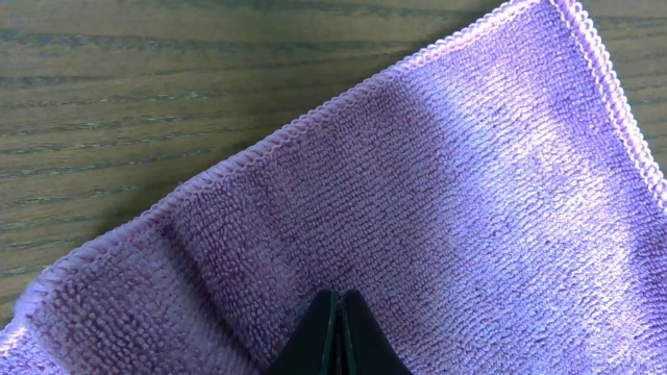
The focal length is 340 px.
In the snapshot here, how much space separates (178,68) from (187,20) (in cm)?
1.5

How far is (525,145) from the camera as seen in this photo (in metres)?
0.115

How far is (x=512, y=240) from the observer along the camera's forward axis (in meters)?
0.113

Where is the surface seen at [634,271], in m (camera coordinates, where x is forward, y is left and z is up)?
(0.117, -0.104, -0.029)

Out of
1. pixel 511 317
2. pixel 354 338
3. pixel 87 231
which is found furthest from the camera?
pixel 511 317

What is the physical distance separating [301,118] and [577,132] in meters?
0.098

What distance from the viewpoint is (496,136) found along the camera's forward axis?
0.114 metres

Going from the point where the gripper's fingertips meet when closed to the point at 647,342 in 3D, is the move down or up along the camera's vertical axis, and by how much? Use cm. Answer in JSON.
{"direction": "down", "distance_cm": 1.9}

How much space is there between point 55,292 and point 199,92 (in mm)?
66

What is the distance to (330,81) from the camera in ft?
0.345

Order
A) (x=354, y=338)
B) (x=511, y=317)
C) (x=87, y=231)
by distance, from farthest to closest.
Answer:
(x=511, y=317) → (x=87, y=231) → (x=354, y=338)

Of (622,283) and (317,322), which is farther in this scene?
(622,283)

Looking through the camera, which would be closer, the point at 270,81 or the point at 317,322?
the point at 317,322

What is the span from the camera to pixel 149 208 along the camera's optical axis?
0.093 metres

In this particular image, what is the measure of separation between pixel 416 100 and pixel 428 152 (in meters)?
0.018

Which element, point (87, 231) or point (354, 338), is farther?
point (87, 231)

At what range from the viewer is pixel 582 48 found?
0.121m

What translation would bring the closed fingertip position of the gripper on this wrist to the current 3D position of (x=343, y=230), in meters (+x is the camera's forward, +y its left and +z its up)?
(0.010, -0.003, 0.021)

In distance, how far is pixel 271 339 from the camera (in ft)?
0.327

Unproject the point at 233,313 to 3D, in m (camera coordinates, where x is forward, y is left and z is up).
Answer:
(0.098, 0.030, -0.036)

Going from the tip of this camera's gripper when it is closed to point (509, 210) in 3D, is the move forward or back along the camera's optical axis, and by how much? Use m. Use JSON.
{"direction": "forward", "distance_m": 0.018}

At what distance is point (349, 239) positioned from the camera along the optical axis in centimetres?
10.5

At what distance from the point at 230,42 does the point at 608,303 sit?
0.496ft

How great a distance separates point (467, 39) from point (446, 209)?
5.8cm

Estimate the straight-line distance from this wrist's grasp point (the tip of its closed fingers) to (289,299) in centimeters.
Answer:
1.4

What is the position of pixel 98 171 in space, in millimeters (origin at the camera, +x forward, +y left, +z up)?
(92, 65, 5)

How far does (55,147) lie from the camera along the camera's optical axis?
9.1 centimetres
